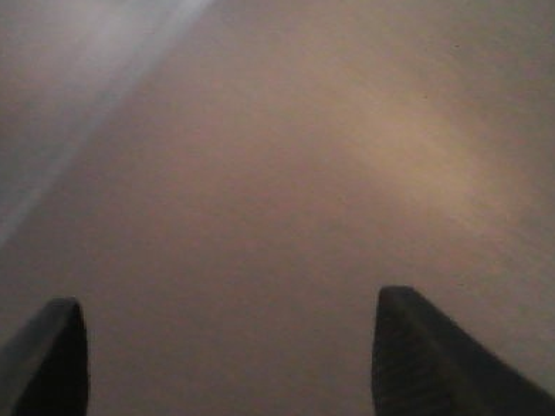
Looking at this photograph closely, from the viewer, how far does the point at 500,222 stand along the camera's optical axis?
11.35 inches

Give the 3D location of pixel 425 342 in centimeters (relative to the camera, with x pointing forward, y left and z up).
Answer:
(9.9, -2.0, -1.8)

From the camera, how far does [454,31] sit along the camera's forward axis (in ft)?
1.081

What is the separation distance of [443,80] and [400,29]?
3.5 cm

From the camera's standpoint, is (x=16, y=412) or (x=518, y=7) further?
(x=518, y=7)

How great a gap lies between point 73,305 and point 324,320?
0.588 ft

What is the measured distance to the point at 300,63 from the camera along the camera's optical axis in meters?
0.333

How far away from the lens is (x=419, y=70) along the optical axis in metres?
0.325

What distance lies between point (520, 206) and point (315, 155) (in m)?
0.086

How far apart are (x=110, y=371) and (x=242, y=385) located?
0.175ft

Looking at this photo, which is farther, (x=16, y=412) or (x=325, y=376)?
(x=325, y=376)

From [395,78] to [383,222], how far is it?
0.237 feet

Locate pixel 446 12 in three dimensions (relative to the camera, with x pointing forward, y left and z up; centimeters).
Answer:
(33.4, -8.0, 9.3)

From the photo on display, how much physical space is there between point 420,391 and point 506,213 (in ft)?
0.666

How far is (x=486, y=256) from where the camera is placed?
28.4 centimetres

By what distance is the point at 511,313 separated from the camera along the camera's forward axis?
10.78 inches

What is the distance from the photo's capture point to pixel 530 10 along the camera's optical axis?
1.066 feet

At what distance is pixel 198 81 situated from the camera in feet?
1.095

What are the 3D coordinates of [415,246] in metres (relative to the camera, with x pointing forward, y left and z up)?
(0.291, -0.056, -0.015)

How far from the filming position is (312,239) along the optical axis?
0.299 meters
